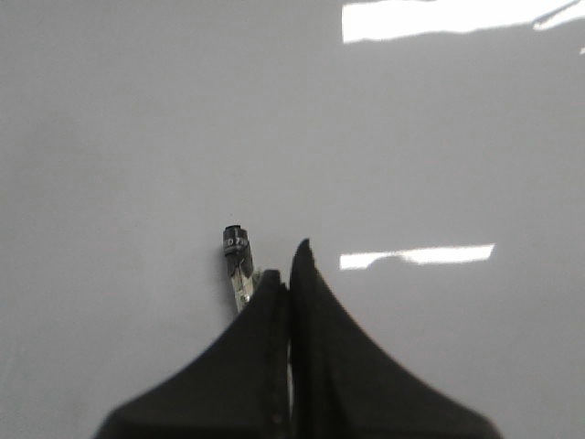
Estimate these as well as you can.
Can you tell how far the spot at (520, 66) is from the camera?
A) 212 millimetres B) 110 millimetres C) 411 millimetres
C
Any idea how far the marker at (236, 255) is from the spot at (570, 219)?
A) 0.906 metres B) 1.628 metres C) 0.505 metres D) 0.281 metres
D
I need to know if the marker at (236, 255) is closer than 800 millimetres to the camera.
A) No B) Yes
B
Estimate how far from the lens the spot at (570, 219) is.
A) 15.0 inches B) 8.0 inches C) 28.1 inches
A
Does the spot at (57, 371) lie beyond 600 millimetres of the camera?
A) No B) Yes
A
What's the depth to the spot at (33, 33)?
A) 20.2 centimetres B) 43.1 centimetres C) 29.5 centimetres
B
